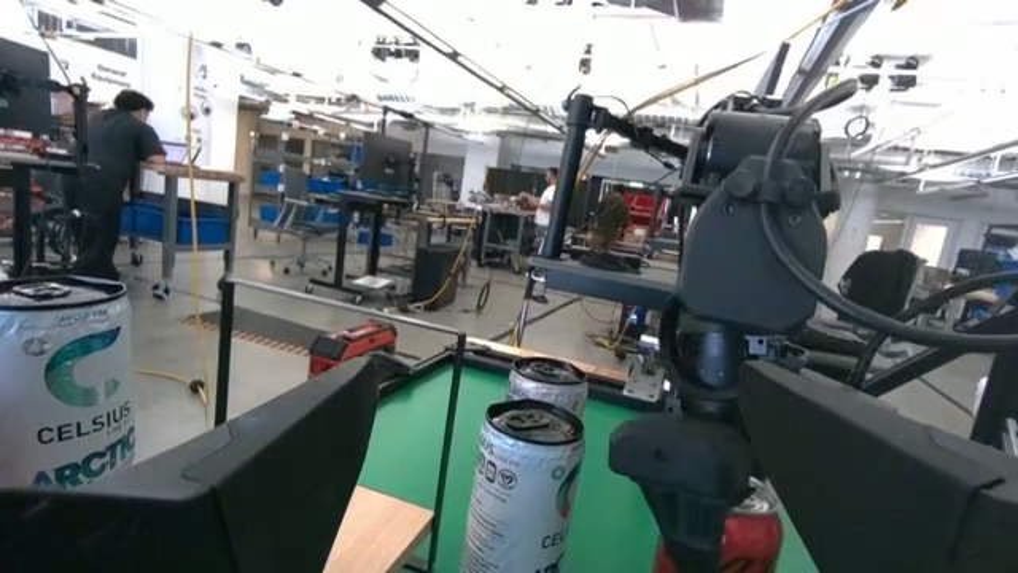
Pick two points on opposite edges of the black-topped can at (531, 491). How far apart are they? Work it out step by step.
Physical span ≈ 5.2 cm
Edges: (474, 482), (573, 498)
Apparent span = √((573 - 474)² + (498 - 482)²) = 100 px
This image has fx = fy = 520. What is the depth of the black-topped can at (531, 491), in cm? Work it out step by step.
Depth = focal length · physical span / apparent span = 520 · 5.2 / 100 = 27.0 cm
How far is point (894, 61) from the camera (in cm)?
429.7
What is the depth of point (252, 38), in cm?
492.6
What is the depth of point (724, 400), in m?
0.279
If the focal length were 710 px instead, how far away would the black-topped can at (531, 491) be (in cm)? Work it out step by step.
Depth = focal length · physical span / apparent span = 710 · 5.2 / 100 = 36.9 cm
